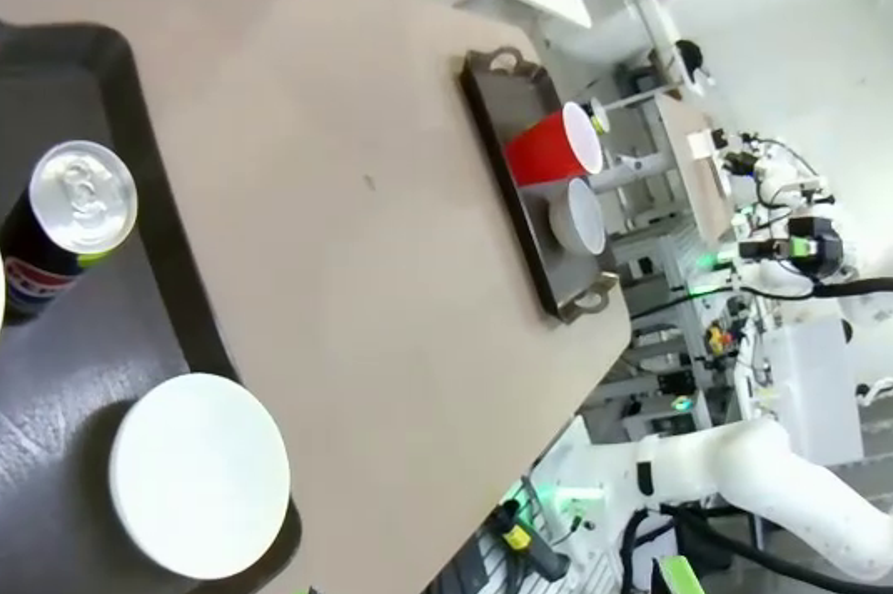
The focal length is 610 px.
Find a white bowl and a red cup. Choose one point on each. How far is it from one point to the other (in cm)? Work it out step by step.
White bowl: at (576, 216), depth: about 79.9 cm
Red cup: at (556, 149), depth: about 76.3 cm
Offset across the image: about 8.9 cm
Depth offset = 79.9 - 76.3 = 3.6 cm
Distance = sqrt(offset across the image^2 + depth offset^2) = sqrt(8.9^2 + 3.6^2) = 9.6 cm
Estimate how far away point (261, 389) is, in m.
0.41
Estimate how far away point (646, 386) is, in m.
2.62
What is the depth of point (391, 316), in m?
0.54
